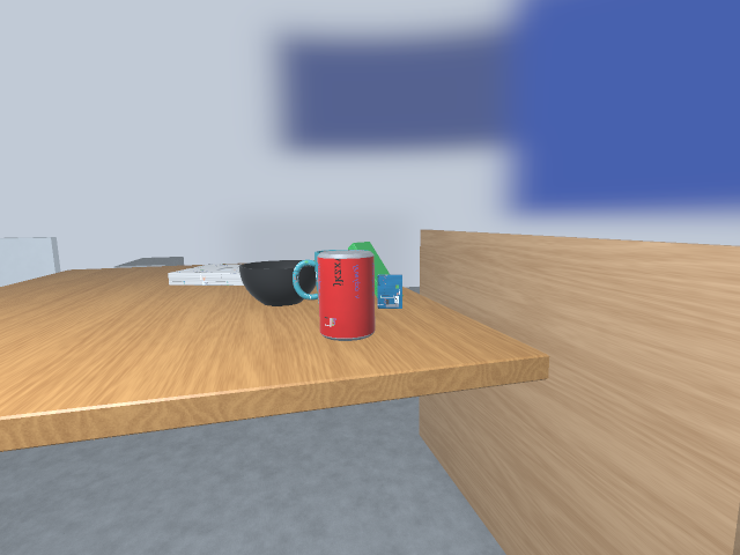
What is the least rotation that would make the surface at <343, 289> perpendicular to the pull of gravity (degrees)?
90

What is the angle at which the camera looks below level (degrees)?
8

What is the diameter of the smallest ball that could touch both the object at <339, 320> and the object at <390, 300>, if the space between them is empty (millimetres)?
118

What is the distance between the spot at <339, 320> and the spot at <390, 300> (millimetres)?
197

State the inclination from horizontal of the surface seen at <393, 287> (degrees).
90

